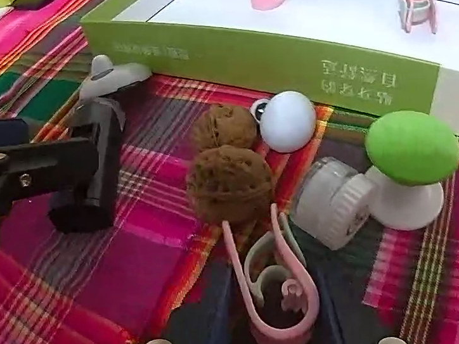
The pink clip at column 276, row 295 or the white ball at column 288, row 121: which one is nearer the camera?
The pink clip at column 276, row 295 and the white ball at column 288, row 121 differ in depth, and the closer of them is the pink clip.

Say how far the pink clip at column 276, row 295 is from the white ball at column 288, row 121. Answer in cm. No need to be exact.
A string stretched from the pink clip at column 276, row 295 to the white ball at column 288, row 121 would measure 7 centimeters.

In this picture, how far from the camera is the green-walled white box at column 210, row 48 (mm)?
The depth of the green-walled white box at column 210, row 48 is 184 millimeters.

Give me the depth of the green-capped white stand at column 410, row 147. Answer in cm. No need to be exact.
The distance from the camera to the green-capped white stand at column 410, row 147 is 12 centimeters.

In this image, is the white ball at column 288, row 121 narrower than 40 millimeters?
Yes.

